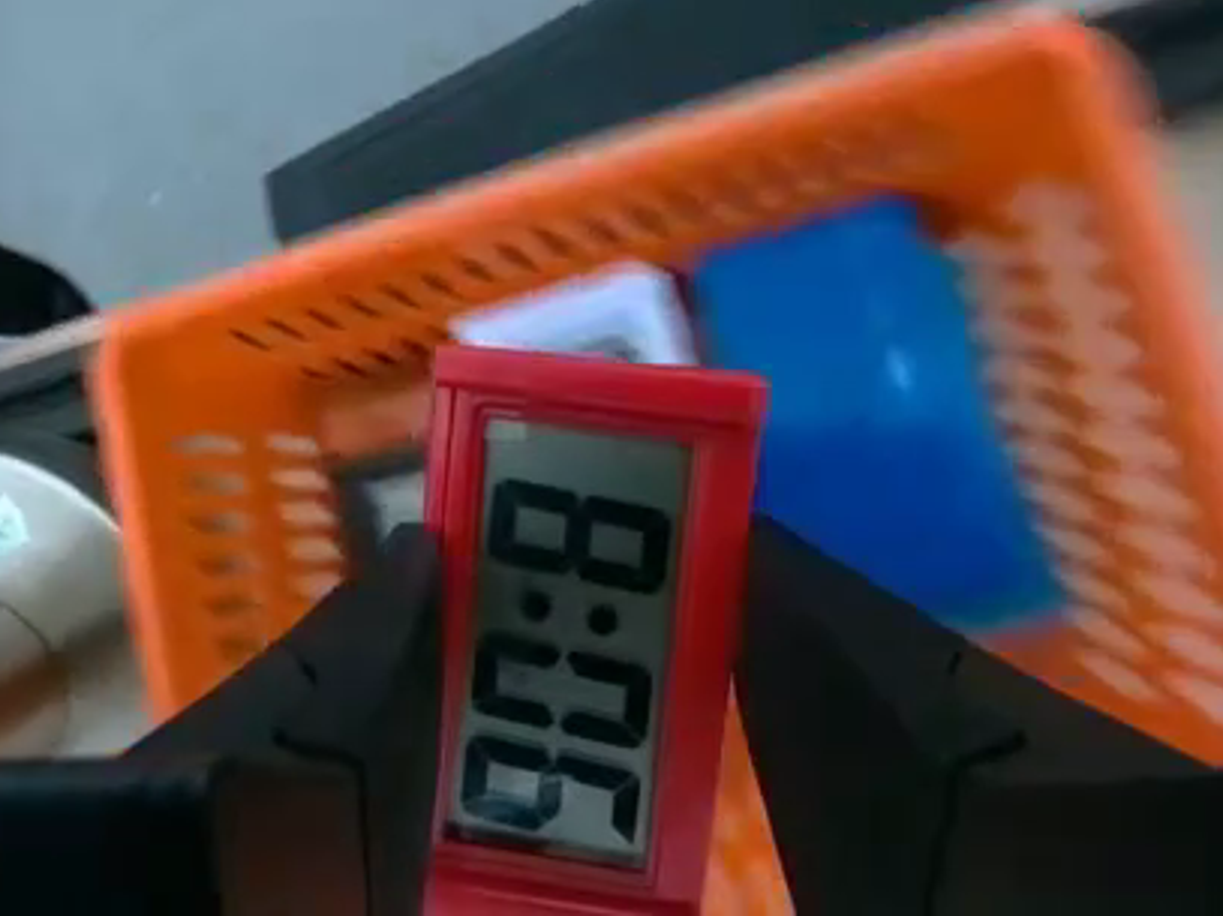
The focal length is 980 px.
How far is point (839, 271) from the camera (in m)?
0.145
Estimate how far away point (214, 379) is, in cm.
16.4
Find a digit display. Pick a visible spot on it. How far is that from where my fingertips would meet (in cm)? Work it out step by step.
Where the fingertips would meet: at (581, 557), depth ≈ 11.0 cm
Digit display: at (587, 491), depth ≈ 9.6 cm
Forward = object depth − fingertip depth = 9.6 − 11.0 = -1.4 cm
Right of the fingertips ≈ -0.1 cm
Down from the fingertips ≈ -0.9 cm
Total distance = √(forward² + right² + down²) = √((-1.4)² + (-0.1)² + (-0.9)²) = 1.7 cm
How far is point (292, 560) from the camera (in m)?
0.173
